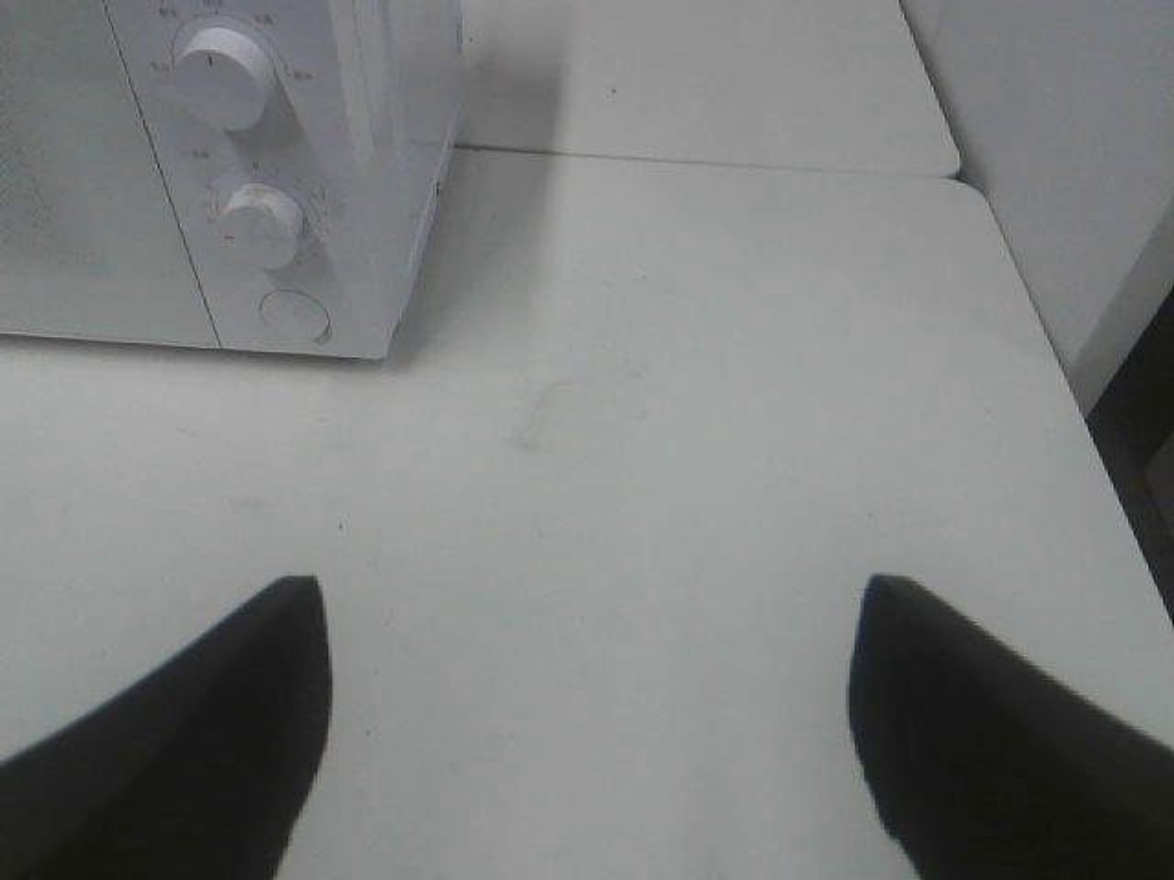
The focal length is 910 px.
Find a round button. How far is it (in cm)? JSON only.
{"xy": [226, 81], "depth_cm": 37.7}
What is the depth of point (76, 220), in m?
0.46
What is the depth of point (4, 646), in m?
0.40
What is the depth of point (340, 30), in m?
0.39
